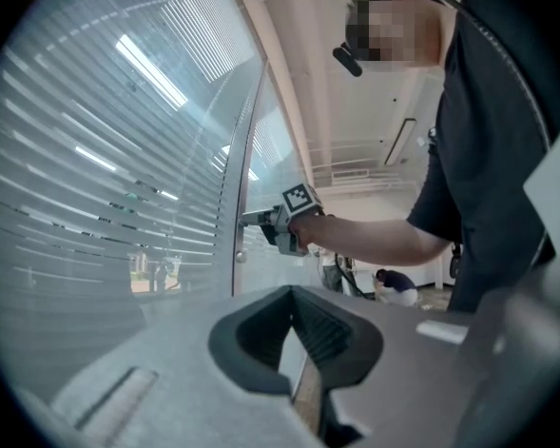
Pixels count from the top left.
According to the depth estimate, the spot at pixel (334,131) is 8ft from the camera.
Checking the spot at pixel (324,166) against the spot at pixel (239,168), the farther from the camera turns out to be the spot at pixel (324,166).
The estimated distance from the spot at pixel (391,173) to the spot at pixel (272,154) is 13ft.
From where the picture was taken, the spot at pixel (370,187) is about 11ft away.
